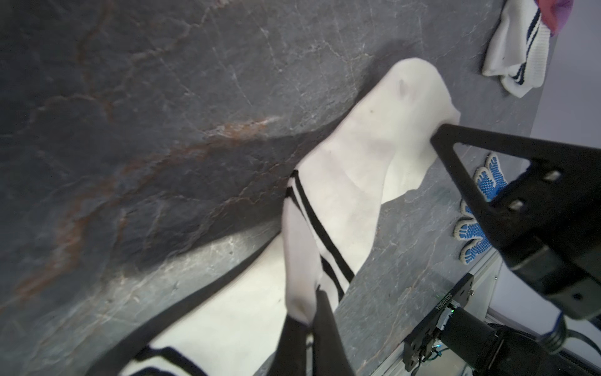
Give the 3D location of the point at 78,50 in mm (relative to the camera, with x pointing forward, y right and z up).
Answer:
(70, -75, 42)

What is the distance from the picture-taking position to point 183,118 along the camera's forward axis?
9.1 cm

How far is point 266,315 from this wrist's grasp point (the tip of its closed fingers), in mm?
60

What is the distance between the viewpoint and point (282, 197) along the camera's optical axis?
0.13 m

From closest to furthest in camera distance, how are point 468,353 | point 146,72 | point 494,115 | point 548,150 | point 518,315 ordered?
point 146,72 → point 548,150 → point 494,115 → point 468,353 → point 518,315

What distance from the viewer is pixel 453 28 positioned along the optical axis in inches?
6.98

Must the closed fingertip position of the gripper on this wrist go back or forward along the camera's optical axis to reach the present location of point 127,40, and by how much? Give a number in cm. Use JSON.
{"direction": "back", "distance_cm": 1.9}

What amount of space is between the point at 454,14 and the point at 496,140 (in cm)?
12.3

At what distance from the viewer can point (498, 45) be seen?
0.694 ft

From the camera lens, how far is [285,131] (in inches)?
4.64

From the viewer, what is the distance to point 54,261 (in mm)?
80

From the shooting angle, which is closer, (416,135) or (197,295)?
(197,295)

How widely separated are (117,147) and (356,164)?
0.12m

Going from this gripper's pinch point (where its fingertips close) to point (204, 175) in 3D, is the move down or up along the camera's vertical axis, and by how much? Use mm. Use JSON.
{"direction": "up", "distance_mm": 55}

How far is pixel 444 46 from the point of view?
0.18 m

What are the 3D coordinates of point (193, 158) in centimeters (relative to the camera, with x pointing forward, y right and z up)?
(9.7, -5.0, 1.2)

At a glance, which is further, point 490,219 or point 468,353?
point 468,353

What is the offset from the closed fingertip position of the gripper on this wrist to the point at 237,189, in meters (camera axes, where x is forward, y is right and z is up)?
(0.016, -0.035, 0.048)

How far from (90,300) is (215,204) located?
61mm

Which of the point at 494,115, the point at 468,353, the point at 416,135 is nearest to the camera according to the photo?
the point at 416,135

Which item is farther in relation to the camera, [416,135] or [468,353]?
[468,353]

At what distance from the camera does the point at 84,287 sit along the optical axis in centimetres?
8.7

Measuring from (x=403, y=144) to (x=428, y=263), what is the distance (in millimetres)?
196

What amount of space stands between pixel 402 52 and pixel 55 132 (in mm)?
189

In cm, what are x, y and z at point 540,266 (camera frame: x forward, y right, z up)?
(8.7, 9.9, -3.2)

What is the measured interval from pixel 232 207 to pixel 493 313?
0.81m

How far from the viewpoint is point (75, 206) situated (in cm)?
7.9
